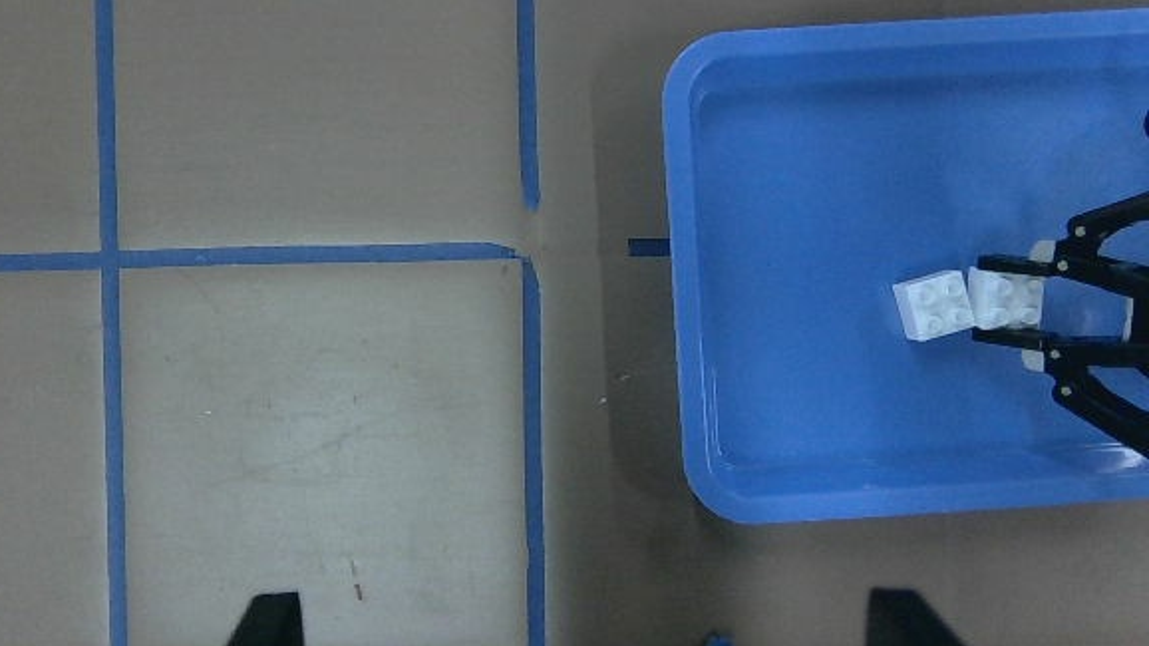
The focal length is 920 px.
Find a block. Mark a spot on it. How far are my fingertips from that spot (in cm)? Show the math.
Where the fingertips would meet: at (589, 600), depth ≈ 16.0 cm
Block: at (935, 307), depth ≈ 50.8 cm
Ahead = object depth − fingertip depth = 50.8 − 16.0 = 34.8 cm
Right of the fingertips ≈ 21.7 cm
Down from the fingertips ≈ -3.7 cm
Distance = √(ahead² + right² + down²) = √(34.8² + 21.7² + (-3.7)²) = 41.2 cm
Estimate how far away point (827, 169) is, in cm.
52.6
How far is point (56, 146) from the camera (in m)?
0.527
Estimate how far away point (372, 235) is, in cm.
52.8
